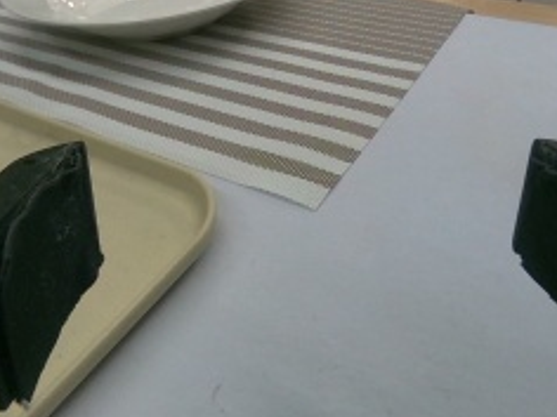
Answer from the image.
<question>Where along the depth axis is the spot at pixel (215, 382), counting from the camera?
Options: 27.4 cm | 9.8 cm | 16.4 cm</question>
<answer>16.4 cm</answer>
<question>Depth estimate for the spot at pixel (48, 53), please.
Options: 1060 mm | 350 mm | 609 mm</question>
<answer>350 mm</answer>
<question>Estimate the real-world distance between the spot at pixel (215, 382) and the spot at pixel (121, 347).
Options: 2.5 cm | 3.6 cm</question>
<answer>3.6 cm</answer>
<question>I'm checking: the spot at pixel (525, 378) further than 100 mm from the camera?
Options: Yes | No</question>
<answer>Yes</answer>
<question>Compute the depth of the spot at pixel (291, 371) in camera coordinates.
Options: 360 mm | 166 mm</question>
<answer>166 mm</answer>
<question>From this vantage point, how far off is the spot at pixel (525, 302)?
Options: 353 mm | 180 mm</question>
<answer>180 mm</answer>
